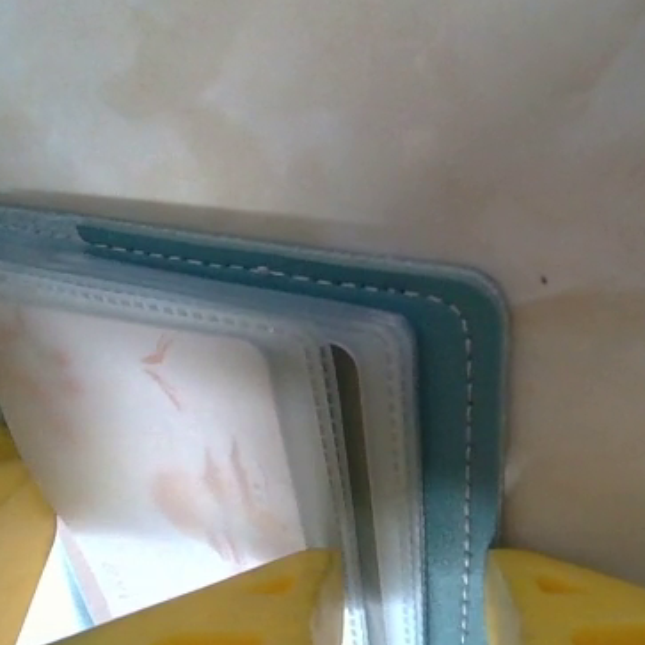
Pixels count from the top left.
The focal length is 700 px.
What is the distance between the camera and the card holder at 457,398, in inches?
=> Estimated at 3.2 in.
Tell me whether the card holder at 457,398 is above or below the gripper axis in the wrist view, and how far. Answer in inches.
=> Should be 1.1 in up.
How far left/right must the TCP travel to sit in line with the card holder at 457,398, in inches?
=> My estimate is 0.2 in right.
